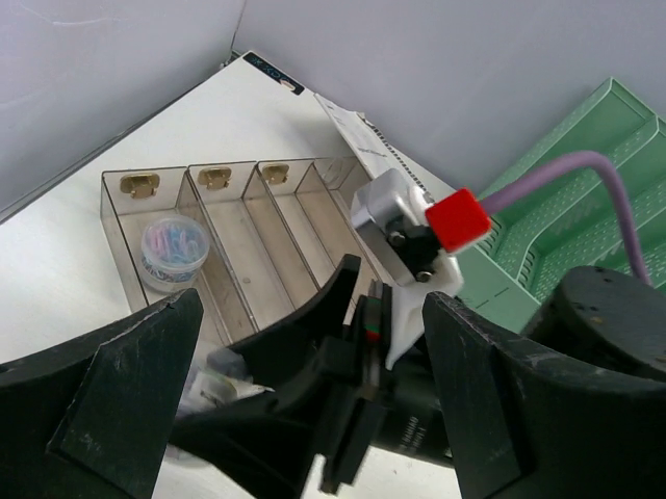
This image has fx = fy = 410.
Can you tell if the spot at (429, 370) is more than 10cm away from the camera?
yes
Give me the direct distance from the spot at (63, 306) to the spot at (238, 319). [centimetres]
My estimate is 15.0cm.
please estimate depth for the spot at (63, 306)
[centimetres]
35.1cm, roughly.
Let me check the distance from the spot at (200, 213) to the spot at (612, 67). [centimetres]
Somewhere around 58.3cm.
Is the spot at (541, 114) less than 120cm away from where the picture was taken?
yes
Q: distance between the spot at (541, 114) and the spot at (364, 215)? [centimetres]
I get 59.9cm.
